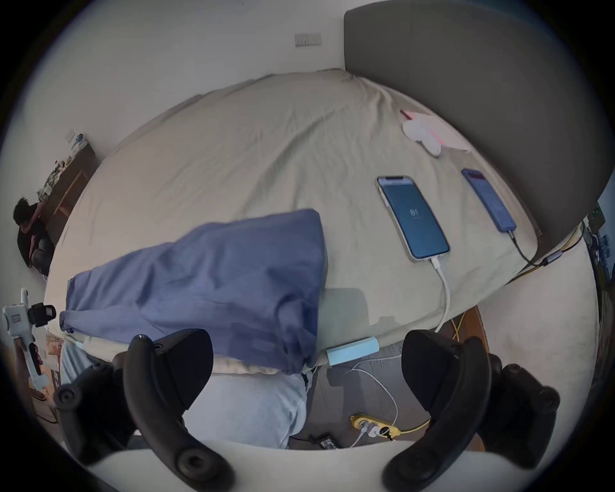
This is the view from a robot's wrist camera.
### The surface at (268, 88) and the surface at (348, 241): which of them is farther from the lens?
The surface at (268, 88)

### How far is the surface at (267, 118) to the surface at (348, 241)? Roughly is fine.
431 mm

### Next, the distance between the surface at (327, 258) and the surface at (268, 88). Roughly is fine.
912 mm

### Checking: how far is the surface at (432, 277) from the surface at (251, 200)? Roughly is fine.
272 mm

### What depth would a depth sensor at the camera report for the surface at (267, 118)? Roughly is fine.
419 mm

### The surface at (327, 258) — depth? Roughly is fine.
210 mm

